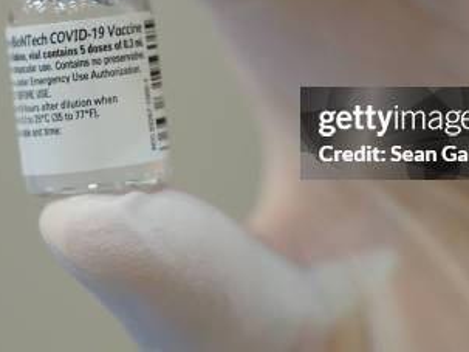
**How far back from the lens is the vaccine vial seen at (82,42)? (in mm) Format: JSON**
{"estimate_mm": 155}

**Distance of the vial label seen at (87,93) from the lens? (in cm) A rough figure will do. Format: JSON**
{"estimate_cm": 15}

